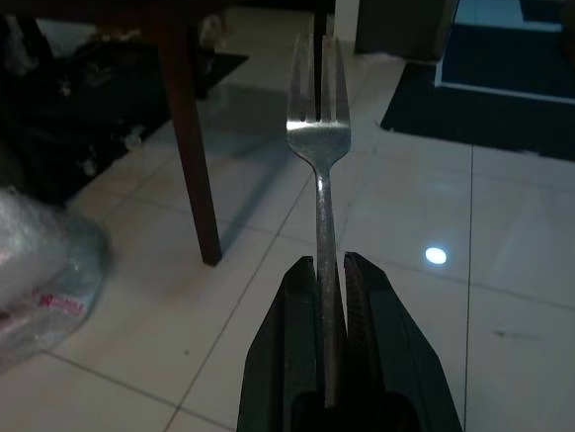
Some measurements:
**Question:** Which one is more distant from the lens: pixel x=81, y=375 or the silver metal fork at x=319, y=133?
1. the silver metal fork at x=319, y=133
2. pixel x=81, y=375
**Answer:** 2

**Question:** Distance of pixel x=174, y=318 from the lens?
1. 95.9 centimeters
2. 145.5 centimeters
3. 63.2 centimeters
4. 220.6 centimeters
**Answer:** 1

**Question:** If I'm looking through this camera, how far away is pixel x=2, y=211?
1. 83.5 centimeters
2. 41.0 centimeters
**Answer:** 1

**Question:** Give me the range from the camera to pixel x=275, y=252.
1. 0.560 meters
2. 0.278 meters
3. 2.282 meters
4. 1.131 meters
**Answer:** 4

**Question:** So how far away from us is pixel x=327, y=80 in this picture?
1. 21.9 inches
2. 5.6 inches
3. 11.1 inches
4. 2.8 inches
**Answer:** 2

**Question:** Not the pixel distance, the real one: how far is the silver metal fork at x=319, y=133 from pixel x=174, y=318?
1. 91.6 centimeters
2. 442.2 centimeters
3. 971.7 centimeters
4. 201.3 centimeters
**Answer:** 1

